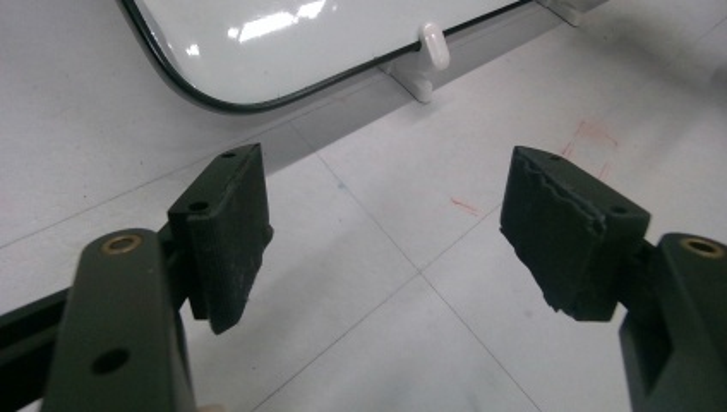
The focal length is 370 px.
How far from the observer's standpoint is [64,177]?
14.0cm

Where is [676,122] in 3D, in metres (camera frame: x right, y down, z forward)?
(0.209, -0.056, 0.246)

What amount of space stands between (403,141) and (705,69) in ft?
0.935

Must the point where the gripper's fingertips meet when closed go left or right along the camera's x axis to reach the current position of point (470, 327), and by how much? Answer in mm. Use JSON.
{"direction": "right", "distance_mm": 36}

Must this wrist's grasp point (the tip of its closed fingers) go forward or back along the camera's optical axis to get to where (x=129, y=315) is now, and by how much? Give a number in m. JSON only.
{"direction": "back", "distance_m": 0.050}

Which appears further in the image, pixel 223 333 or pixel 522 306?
pixel 522 306

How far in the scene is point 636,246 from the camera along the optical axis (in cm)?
7.5

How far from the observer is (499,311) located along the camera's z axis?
0.149m

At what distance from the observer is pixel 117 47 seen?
7.05 inches

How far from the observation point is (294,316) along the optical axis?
0.131m

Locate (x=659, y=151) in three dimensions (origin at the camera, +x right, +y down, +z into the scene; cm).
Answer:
(18.1, -3.3, 22.7)

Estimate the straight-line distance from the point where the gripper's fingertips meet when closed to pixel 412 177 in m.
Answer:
0.070

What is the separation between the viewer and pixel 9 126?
14.6cm

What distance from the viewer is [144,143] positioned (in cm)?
15.5

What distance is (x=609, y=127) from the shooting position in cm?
22.7

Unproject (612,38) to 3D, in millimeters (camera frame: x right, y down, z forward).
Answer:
(195, -131, 288)

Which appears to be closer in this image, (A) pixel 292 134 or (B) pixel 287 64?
(B) pixel 287 64

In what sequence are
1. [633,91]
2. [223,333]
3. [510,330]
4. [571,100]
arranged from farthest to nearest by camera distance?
[633,91] → [571,100] → [510,330] → [223,333]

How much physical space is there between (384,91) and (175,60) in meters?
0.110

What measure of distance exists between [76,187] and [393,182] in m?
0.126

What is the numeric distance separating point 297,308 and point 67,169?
0.104 meters

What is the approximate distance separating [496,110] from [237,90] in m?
0.146

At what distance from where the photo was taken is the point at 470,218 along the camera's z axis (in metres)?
0.170

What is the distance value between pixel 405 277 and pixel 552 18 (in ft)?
0.834

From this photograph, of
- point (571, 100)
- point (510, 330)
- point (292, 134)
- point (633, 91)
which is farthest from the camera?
point (633, 91)

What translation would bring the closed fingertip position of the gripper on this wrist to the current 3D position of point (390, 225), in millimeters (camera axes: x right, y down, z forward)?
(7, 13, 51)

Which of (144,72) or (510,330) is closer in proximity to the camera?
(510,330)
